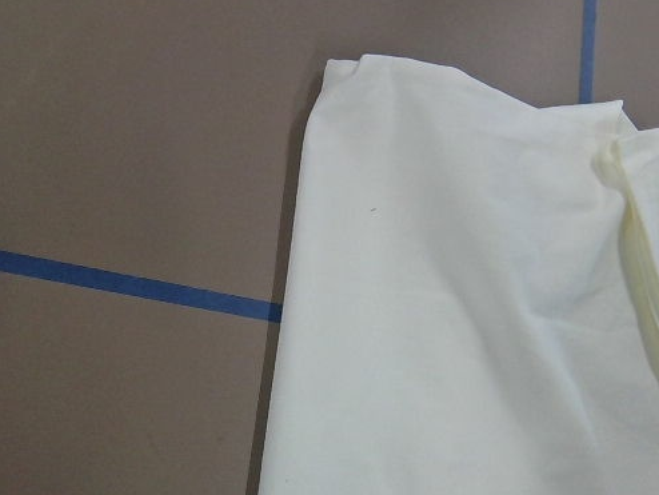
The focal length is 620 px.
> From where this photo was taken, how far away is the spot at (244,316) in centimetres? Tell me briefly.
About 32 cm from the camera.
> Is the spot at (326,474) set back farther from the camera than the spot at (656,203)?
no
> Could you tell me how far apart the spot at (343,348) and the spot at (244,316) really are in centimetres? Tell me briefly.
About 5 cm apart.
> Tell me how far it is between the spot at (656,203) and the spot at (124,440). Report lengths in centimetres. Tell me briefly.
Around 34 cm, point to point.
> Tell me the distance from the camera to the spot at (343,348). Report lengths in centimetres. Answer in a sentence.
Its depth is about 32 cm.
